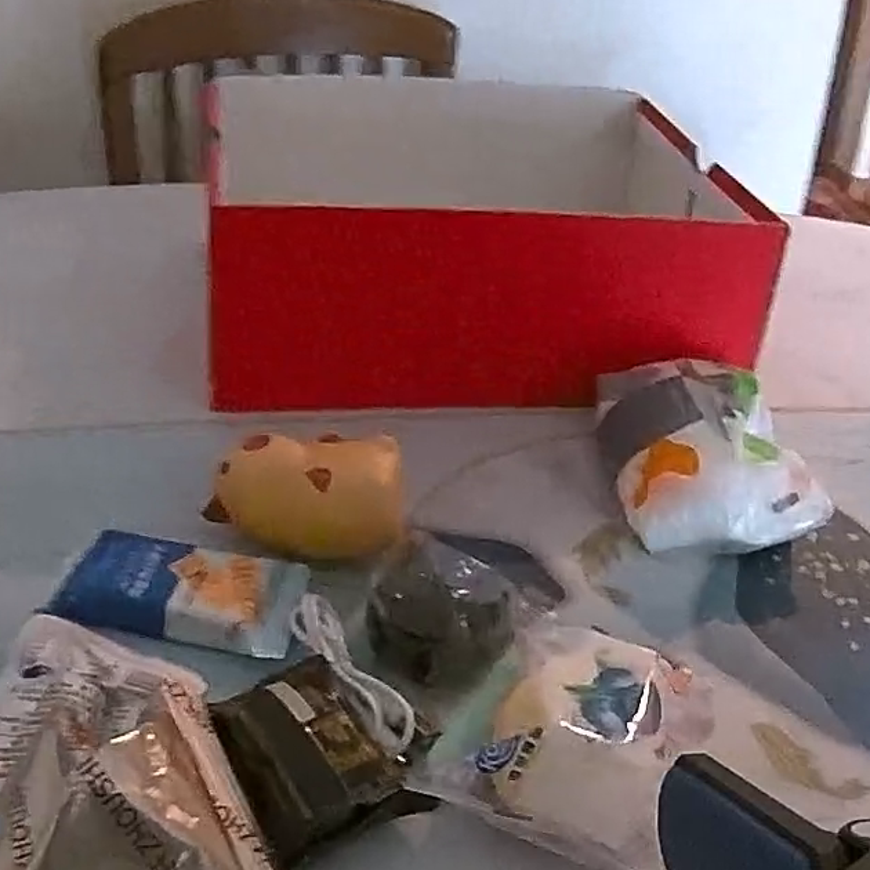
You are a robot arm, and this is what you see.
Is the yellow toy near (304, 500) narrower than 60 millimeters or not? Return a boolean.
true

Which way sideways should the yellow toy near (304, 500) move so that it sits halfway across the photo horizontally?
right

